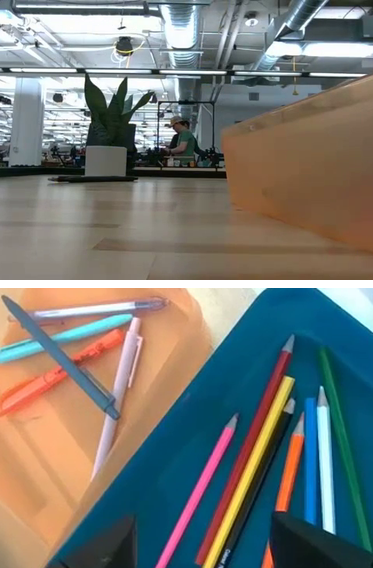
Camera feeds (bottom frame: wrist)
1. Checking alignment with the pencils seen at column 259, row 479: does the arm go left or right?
Right
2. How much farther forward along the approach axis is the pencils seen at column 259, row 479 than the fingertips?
5.4 inches
